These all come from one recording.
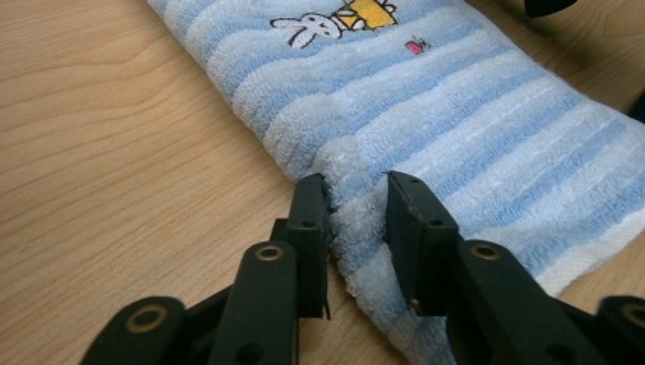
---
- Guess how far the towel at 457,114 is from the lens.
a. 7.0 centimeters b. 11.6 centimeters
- b
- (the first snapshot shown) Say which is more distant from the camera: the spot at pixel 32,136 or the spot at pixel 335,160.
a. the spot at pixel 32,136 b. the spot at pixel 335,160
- a
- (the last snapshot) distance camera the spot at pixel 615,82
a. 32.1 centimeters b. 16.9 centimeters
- b
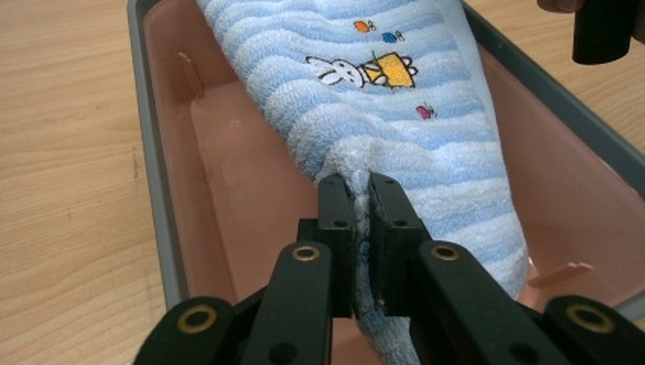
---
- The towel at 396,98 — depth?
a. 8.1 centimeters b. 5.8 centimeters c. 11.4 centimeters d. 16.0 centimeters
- d
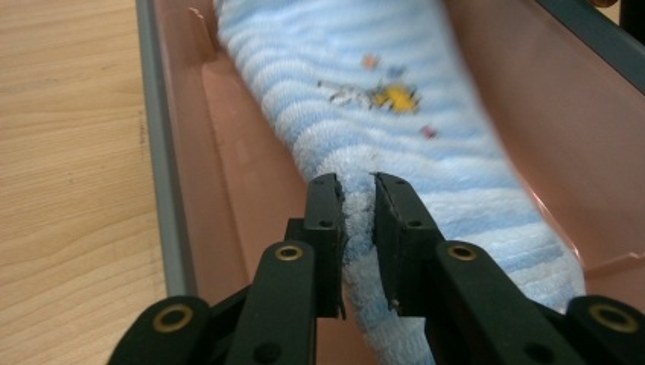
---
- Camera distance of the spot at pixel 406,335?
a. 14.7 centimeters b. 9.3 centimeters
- b
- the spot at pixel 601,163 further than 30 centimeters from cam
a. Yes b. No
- b
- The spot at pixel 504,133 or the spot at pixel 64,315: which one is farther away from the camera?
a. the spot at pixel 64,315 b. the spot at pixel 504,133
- b
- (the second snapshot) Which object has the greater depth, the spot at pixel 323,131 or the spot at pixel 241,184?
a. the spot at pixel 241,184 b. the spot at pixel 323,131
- a
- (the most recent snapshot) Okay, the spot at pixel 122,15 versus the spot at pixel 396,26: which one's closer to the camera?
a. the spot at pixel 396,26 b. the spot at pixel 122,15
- a
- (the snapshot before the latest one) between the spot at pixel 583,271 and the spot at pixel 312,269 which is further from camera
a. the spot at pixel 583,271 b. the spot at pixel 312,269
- a
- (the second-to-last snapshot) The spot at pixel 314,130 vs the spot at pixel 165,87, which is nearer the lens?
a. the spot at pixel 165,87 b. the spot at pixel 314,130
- b
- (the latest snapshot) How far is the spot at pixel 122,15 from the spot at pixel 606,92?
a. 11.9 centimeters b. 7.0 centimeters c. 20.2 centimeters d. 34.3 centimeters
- d
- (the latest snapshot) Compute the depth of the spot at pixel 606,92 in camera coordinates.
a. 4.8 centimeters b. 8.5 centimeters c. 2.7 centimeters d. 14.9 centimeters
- d
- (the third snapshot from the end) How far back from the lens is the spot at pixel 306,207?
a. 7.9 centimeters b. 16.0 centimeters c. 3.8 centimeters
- a
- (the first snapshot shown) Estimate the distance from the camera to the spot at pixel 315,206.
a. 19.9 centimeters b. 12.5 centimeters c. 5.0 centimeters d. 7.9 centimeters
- d
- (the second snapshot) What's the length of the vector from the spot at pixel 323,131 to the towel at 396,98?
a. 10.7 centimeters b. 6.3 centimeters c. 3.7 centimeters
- b
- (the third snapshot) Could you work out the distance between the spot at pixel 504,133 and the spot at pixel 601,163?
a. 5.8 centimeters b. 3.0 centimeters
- a
